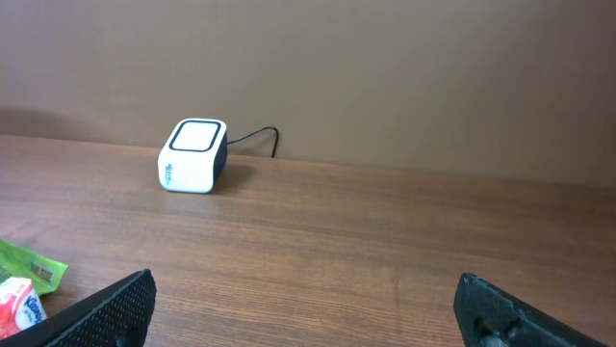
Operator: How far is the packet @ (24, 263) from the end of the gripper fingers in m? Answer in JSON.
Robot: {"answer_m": 0.364}
